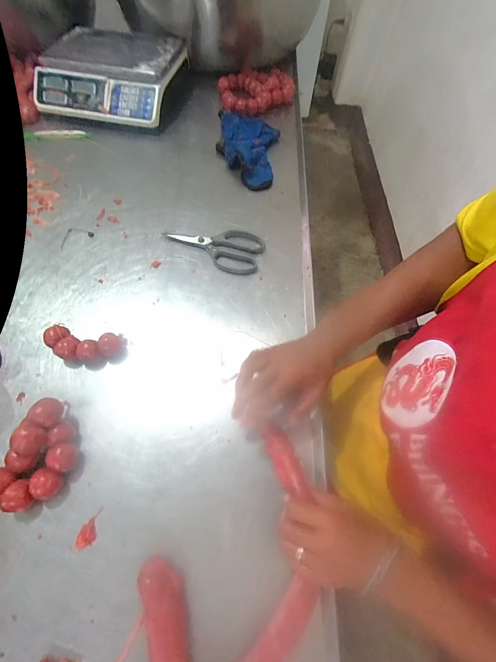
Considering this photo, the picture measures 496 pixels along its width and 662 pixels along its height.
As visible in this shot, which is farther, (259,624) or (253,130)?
(253,130)

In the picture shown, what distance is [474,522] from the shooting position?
0.211 meters

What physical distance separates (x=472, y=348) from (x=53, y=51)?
1.115 meters

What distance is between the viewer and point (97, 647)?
31.1cm

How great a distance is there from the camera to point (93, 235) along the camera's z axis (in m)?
0.572

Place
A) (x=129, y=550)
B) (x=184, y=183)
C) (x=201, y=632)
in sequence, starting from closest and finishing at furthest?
(x=201, y=632)
(x=129, y=550)
(x=184, y=183)

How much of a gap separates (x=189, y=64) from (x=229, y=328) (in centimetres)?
84.7

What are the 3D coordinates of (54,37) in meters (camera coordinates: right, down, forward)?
(-0.485, -0.734, 0.716)

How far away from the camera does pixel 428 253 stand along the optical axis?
363 mm

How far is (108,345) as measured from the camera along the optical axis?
44.0 cm

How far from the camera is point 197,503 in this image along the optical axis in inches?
14.76

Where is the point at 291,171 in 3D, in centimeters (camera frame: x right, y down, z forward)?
(10.5, -38.6, 69.5)

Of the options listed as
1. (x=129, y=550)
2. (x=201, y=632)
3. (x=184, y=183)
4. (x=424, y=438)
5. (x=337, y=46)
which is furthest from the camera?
(x=337, y=46)

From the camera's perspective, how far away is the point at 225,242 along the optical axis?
57.7cm

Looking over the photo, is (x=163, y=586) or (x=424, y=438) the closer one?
(x=424, y=438)

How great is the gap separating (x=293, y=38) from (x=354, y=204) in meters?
1.089

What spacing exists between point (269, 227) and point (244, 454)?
444mm

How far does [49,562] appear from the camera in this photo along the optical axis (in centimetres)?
34.2

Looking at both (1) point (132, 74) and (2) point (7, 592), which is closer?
(2) point (7, 592)

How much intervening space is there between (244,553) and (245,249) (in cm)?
49.1

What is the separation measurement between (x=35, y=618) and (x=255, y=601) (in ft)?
0.805

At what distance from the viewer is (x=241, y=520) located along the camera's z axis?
0.369 m

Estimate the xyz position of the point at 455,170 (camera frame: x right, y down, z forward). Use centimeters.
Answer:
(80.2, -61.9, 110.4)
